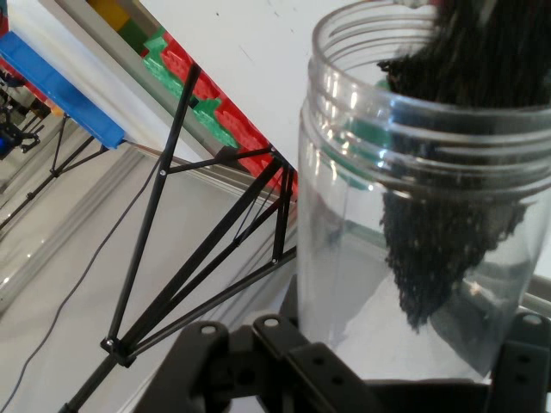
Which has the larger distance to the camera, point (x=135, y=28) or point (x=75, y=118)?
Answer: point (x=135, y=28)
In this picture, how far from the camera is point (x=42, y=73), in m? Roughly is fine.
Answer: 2.1 m
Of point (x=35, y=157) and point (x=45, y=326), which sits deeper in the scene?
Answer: point (x=35, y=157)
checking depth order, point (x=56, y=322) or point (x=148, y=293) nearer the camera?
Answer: point (x=148, y=293)
